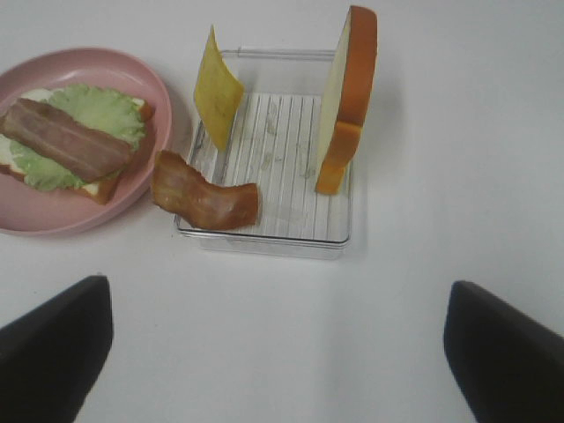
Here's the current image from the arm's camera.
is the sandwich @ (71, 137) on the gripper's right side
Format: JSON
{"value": false}
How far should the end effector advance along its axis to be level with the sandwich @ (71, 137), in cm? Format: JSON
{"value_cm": 28.9}
